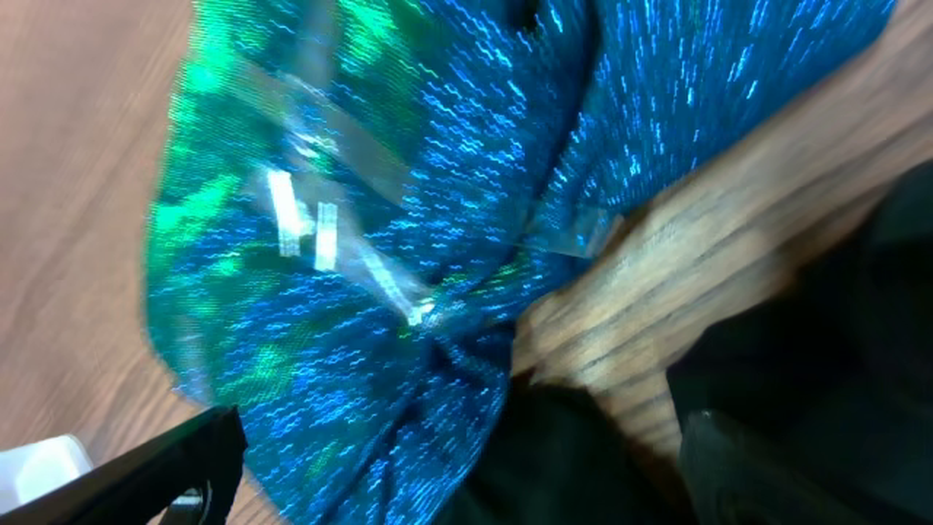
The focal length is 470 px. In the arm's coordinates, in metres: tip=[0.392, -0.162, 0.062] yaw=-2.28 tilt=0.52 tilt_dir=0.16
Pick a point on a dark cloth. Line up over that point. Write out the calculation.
Dark cloth: pixel (811, 366)
Spot straight below the gripper: (551, 340)
Gap right in the image ≈ 0.074 m
Gap up in the image ≈ 0.003 m
Image right, in the arm's axes = (cos(yaw), sin(yaw)) = (cos(-2.28), sin(-2.28)) = (-0.651, -0.759)
Image up, in the arm's axes = (-sin(yaw), cos(yaw)) = (0.759, -0.651)
Move = gap right · image right + gap up · image up = 0.074 · (-0.651, -0.759) + 0.003 · (0.759, -0.651) = (-0.046, -0.058) m
Target = tip + move = (0.392, -0.162) + (-0.046, -0.058) = (0.346, -0.220) m
Length of the move = √((-0.046)² + (-0.058)²) = 0.074 m
Lined up before moving (within 0.02 m)? 0.074 ≥ 0.02, so no
